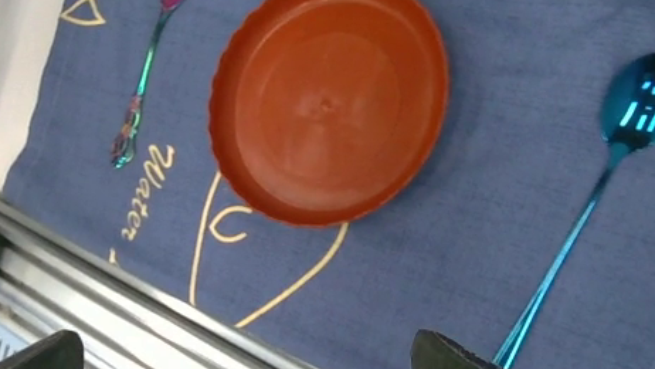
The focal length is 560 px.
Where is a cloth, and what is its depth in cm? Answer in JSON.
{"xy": [540, 2], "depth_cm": 33.6}
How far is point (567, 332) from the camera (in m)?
0.332
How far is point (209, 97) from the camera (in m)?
0.414
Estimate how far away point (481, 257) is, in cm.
35.3
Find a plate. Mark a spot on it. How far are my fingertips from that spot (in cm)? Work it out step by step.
Where the fingertips would meet: at (245, 337), depth ≈ 14.9 cm
Plate: at (331, 97), depth ≈ 39.2 cm
Forward = object depth - fingertip depth = 39.2 - 14.9 = 24.3 cm
Right of the fingertips ≈ 5.4 cm
Down from the fingertips ≈ -13.6 cm
Total distance = sqrt(forward^2 + right^2 + down^2) = sqrt(24.3^2 + 5.4^2 + (-13.6)^2) = 28.4 cm
